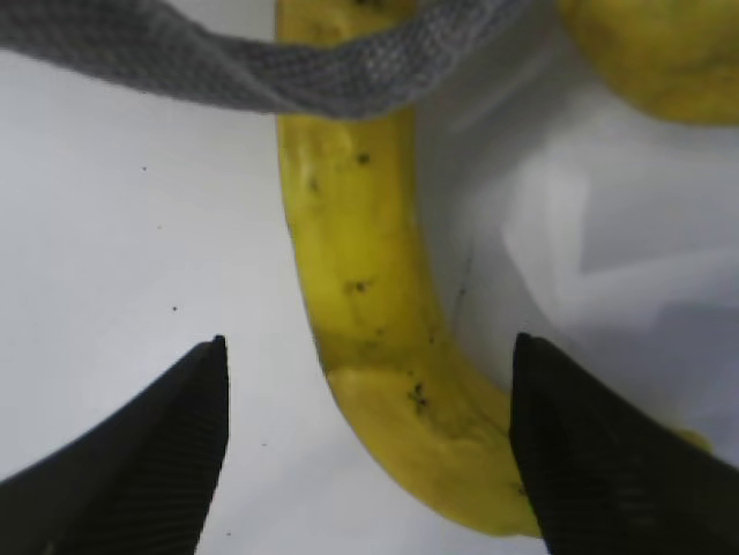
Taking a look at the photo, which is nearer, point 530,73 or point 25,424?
point 530,73

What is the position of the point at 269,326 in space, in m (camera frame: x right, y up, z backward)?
(-0.034, -0.023, -0.189)

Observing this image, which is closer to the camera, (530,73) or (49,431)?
(530,73)

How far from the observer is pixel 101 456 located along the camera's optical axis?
7.6 cm

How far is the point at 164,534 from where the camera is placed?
0.286ft

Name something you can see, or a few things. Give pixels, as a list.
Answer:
- handle (267, 59)

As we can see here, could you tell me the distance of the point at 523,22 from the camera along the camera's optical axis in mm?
161

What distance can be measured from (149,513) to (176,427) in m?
0.013

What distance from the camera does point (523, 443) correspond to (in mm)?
112

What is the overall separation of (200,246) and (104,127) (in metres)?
0.047

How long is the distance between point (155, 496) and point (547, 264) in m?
0.130

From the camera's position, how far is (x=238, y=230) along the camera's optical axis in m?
0.183

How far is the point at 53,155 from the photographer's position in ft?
0.601

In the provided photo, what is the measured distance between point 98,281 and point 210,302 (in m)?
0.039

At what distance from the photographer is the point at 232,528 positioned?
0.207 m

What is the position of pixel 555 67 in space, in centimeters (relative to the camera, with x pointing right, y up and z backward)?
(5.3, 5.4, -16.3)

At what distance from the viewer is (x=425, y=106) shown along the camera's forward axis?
16.9cm
